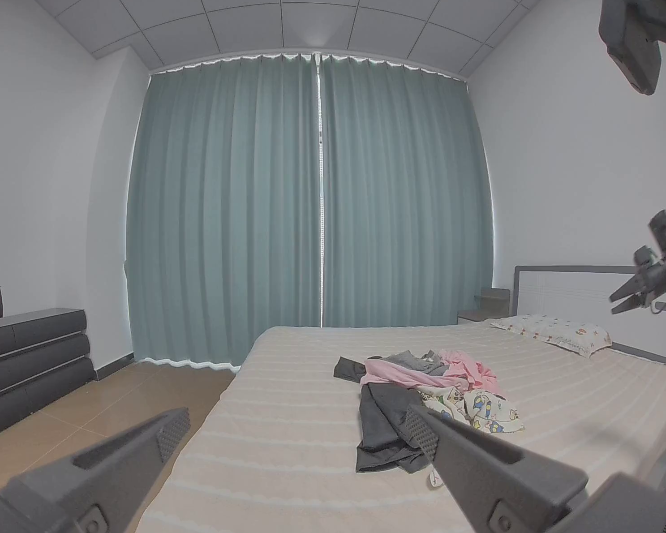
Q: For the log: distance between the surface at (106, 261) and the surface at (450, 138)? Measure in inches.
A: 125.7 in
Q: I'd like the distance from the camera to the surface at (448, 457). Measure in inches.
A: 2.5 in
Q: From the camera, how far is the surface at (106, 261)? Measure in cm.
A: 130.8 cm
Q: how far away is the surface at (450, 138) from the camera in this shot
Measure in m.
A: 2.013 m
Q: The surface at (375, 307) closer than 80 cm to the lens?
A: no
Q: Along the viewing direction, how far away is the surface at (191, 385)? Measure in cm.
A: 132.9 cm
